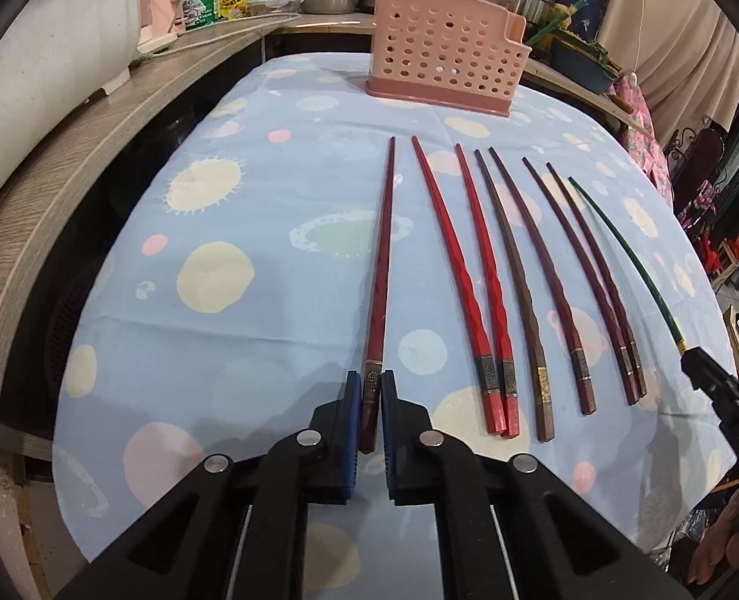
Operator: Compute the depth of the spotted blue tabletop located at [232, 326] in camera coordinates. I need it in centimeters.
Robot: 14.1 cm
Operator: What depth does the camera see the dark red chopstick located at [381, 271] at in centimeters?
Robot: 16.4 cm
Operator: what is distance of the pink basket located at [444, 50] to the camera
I need it in centimeters.
Robot: 23.6 cm
Operator: Which sits further from the lens, pixel [459, 72] or pixel [572, 415]?
Robot: Pixel [459, 72]
